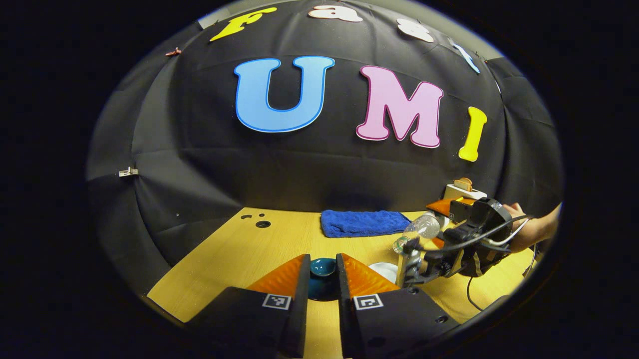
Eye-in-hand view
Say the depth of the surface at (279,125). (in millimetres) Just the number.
449
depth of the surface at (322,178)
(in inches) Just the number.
22.0
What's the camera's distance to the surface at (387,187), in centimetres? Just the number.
58.1
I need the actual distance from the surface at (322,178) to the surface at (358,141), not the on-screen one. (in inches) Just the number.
7.4
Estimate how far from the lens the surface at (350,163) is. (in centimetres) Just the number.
53.3
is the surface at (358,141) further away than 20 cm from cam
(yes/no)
Yes.
